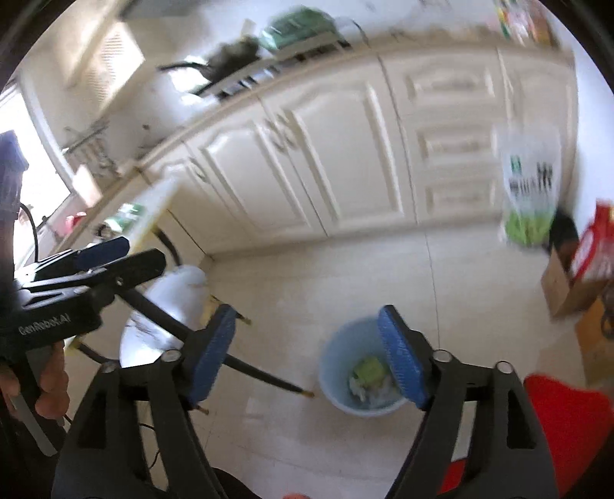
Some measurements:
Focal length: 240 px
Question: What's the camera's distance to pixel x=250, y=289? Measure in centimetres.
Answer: About 115.6 centimetres.

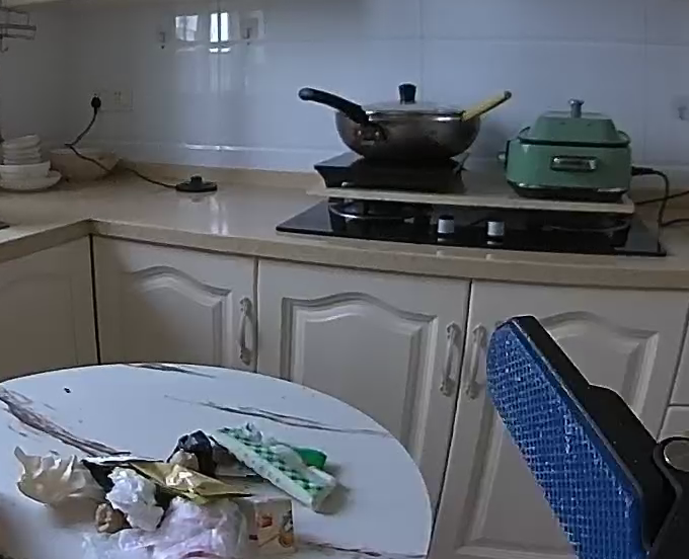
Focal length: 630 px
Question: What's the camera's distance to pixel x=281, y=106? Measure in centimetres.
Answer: About 167.1 centimetres.

